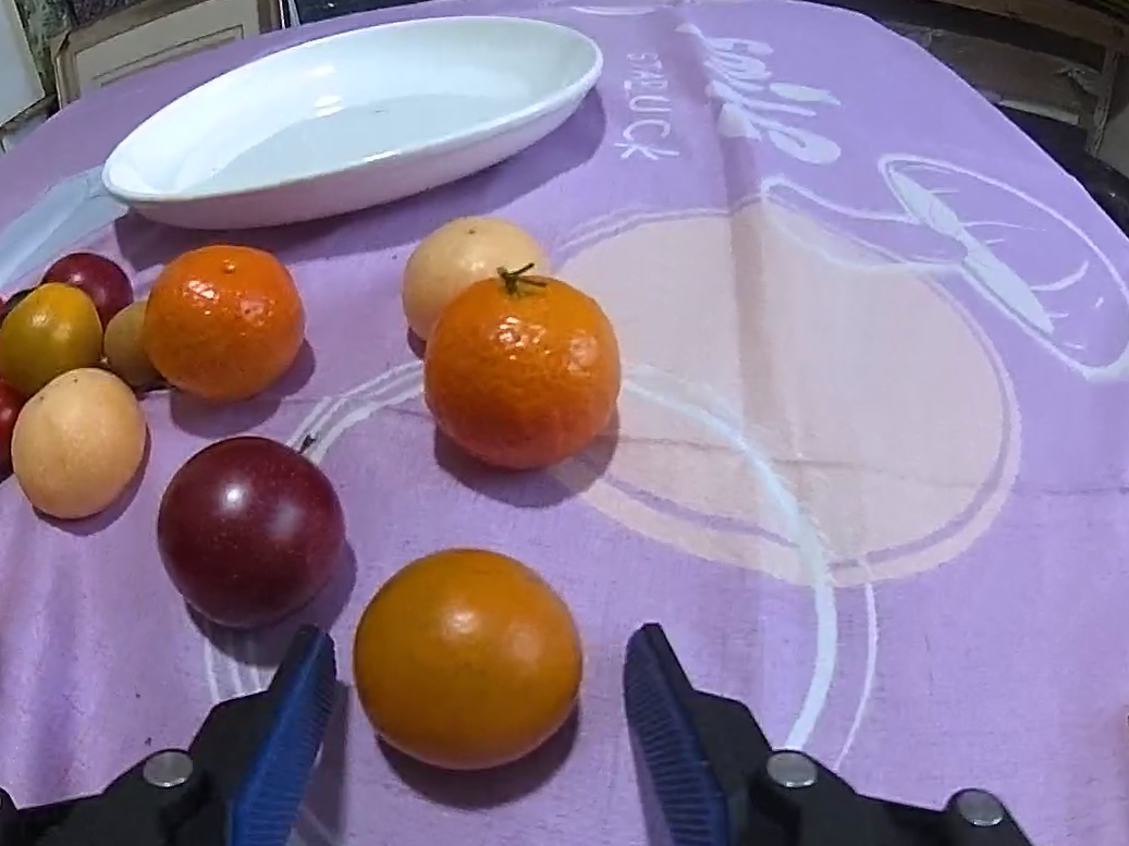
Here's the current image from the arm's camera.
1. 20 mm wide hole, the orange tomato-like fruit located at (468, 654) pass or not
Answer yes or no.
no
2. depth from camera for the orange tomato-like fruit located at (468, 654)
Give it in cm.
10.1 cm
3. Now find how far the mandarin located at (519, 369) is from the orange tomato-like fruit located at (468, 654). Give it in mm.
63 mm
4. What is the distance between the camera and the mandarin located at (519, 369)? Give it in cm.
13.9 cm
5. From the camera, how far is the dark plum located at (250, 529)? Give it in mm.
123 mm
